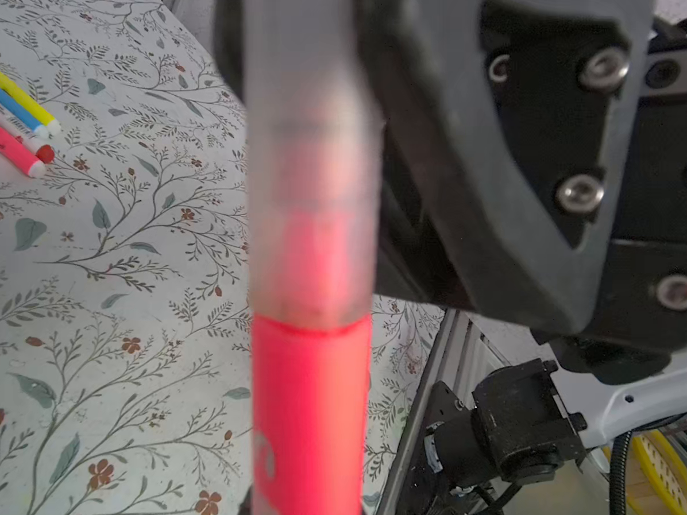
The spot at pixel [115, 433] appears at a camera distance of 9.4 in.
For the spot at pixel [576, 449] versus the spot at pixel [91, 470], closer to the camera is the spot at pixel [91, 470].
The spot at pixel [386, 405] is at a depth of 17.0 in.
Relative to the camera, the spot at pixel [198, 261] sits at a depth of 14.8 in.
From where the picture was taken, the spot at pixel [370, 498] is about 13.6 in away.
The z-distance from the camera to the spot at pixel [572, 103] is 3.0 in.
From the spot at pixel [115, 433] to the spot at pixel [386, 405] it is 11.0 in.
